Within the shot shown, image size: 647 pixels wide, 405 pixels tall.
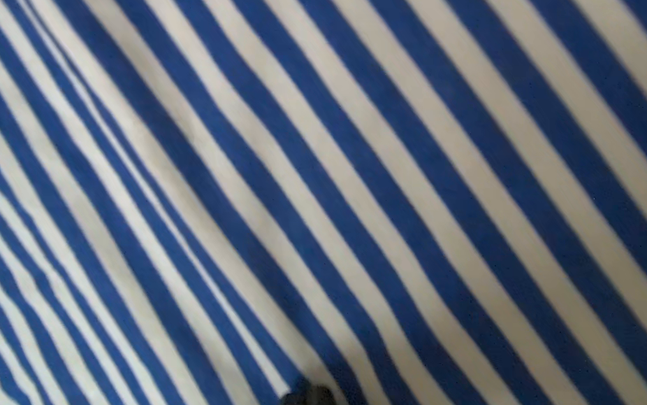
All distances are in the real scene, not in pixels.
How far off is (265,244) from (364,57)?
38mm

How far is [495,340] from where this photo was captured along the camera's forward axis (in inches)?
3.36

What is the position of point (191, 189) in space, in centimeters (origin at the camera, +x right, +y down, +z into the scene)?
(-2.6, -0.3, 9.0)

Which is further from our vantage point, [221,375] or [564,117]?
[221,375]

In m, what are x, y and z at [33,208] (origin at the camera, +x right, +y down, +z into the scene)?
(-0.064, 0.001, 0.102)

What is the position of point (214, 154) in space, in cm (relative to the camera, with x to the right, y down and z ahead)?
(-2.1, -0.9, 8.8)

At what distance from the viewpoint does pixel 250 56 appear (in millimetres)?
79

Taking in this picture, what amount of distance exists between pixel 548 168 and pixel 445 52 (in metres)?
0.023

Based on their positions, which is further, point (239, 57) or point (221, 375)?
point (221, 375)

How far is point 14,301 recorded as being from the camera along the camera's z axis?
0.111 m

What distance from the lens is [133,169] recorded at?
92mm

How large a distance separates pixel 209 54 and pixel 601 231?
0.230 ft

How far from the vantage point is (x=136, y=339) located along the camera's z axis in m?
0.105

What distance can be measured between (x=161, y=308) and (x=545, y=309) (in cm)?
7.4

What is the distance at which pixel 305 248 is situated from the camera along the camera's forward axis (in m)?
0.089

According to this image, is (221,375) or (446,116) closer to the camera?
(446,116)

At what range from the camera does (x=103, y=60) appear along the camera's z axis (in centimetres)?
8.6

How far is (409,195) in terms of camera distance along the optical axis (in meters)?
0.081

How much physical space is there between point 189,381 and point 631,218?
0.287 feet

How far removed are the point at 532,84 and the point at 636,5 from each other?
16mm

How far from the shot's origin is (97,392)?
112mm
